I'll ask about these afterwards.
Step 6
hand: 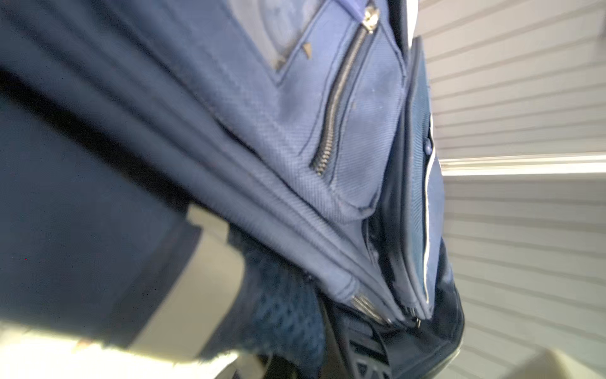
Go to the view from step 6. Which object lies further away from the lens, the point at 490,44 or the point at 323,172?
The point at 490,44.
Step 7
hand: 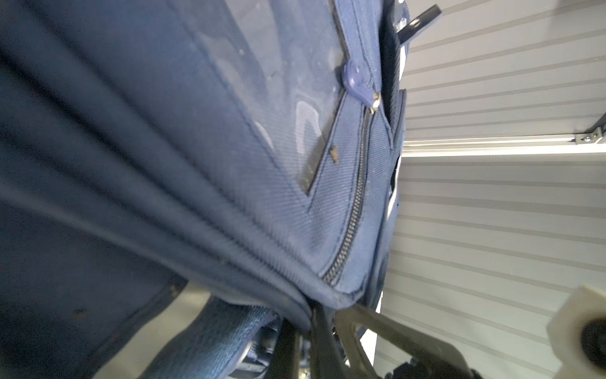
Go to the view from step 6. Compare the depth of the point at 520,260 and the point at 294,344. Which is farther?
The point at 520,260.
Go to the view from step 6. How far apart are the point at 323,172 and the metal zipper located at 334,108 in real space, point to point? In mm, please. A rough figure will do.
21 mm.
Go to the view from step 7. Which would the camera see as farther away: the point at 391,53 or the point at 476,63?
The point at 476,63.
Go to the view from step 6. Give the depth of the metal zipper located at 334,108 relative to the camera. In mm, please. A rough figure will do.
72 mm.
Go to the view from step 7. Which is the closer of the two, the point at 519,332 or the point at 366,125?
The point at 366,125.
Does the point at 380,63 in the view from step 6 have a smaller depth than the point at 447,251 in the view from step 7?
Yes.
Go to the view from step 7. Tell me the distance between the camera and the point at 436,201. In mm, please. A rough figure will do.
671 mm.
